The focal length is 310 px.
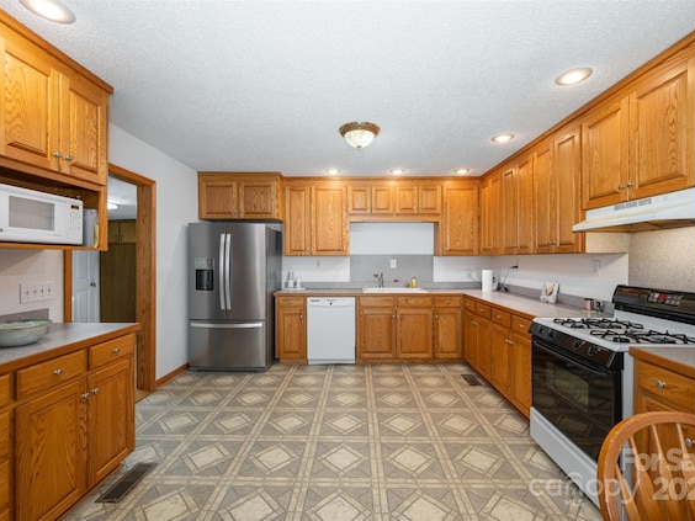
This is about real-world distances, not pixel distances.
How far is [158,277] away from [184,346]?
3.07ft

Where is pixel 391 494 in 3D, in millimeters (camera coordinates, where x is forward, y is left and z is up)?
(1786, -253, -1340)

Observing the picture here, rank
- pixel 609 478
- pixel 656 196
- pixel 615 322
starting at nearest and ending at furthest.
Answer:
1. pixel 609 478
2. pixel 656 196
3. pixel 615 322

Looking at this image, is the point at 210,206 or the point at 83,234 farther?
the point at 210,206

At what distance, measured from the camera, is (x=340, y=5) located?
135cm

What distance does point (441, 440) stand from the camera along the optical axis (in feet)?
7.51

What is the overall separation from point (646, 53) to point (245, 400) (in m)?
3.75

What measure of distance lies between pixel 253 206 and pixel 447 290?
9.25 ft

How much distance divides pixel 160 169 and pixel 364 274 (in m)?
2.74

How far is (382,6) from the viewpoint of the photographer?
135 cm

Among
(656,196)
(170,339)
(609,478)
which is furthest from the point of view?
(170,339)

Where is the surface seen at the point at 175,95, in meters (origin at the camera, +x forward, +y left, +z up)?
(2.10, 1.14, 1.10)

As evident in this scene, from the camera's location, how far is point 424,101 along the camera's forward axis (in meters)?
2.14

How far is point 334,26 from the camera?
1467mm

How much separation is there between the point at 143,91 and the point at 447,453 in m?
3.17

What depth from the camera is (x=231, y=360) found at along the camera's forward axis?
3.63 m

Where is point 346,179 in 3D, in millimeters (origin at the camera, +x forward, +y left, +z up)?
(4113, 3, 1073)

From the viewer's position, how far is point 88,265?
5234mm

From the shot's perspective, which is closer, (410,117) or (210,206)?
(410,117)

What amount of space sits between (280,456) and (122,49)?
2590 mm

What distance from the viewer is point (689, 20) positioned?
1411 mm

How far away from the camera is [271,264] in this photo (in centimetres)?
388

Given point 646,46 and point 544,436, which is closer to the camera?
point 646,46
